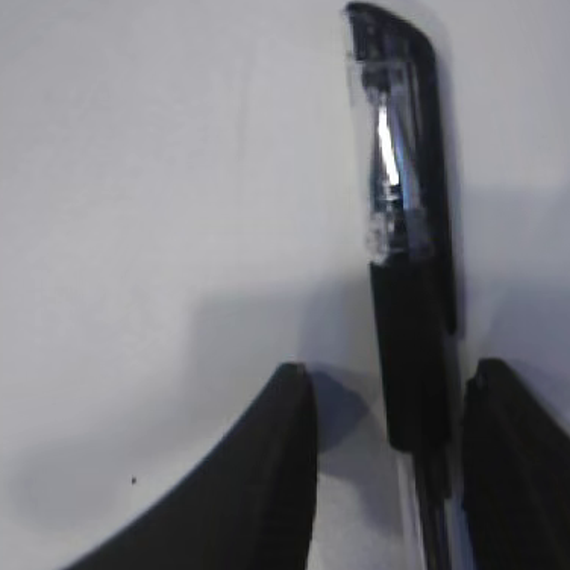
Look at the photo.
Distance between end-effector fingertips and the pen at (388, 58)?
A) 104 millimeters B) 52 millimeters
Answer: B) 52 millimeters
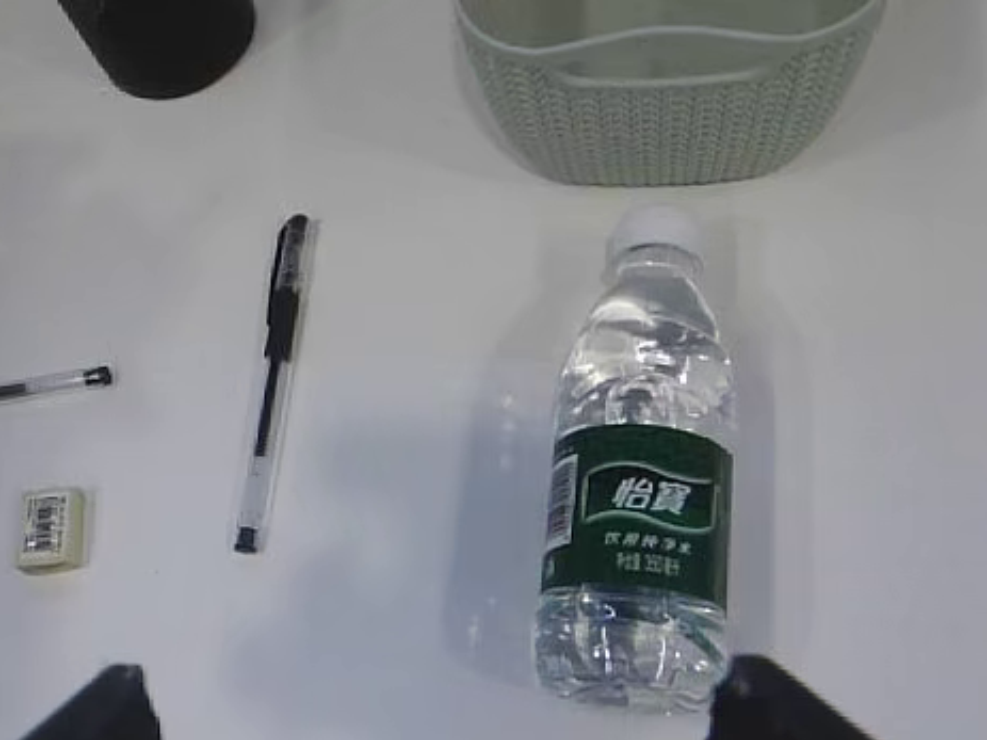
Distance between end-effector fingertips and the bottle cap?
A) 193 millimeters B) 129 millimeters C) 288 millimeters D) 86 millimeters
Answer: C) 288 millimeters
